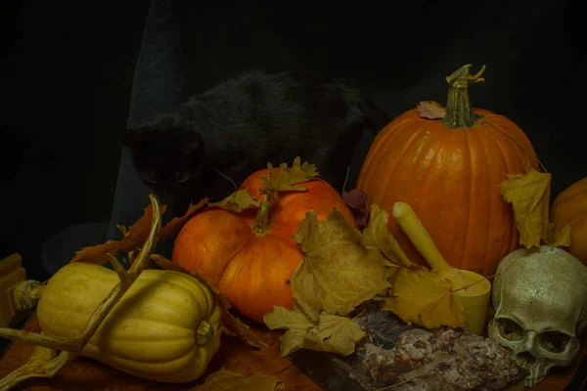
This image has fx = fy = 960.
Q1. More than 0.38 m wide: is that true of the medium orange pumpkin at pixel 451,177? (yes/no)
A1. No.

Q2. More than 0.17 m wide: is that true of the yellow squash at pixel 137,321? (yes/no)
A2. No.

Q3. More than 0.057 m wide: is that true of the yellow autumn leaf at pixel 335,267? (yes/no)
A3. Yes.

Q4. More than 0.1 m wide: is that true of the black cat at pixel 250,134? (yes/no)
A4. Yes.

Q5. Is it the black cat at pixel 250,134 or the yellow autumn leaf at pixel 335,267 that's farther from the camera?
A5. The black cat.

